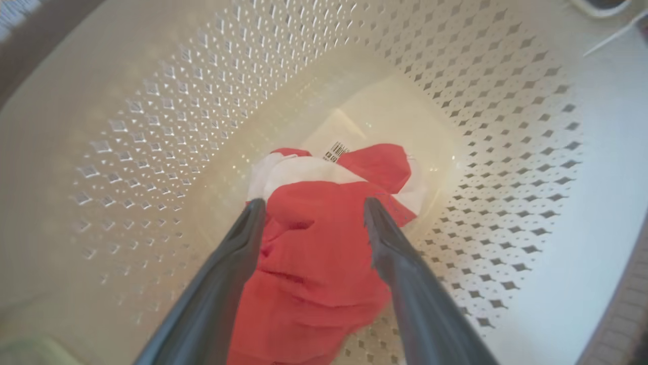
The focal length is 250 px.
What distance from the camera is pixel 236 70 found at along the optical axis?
0.15m

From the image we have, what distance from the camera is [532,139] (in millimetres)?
179

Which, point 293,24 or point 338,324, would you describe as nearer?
point 338,324

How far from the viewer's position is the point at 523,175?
181mm

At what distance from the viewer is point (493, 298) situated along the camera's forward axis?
14.5 cm

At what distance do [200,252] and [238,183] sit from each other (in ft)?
0.21

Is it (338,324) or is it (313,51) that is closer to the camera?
(338,324)

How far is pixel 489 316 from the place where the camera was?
0.458ft

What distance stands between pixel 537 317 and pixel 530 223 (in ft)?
0.20

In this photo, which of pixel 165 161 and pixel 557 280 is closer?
pixel 557 280

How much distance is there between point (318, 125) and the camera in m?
0.24

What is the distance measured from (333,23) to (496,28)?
111 millimetres

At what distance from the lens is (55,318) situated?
0.09 metres

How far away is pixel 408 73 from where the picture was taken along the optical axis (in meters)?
0.23

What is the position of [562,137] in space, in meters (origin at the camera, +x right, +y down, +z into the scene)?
(0.162, -0.026, 0.160)

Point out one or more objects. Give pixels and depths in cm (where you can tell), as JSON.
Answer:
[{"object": "clothing", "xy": [314, 243], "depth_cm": 14.1}, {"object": "basket", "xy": [151, 126]}, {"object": "barcode sticker", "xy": [335, 150]}]

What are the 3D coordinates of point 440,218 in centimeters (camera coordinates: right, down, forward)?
(11.3, 4.0, 23.3)

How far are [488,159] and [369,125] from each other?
0.364ft
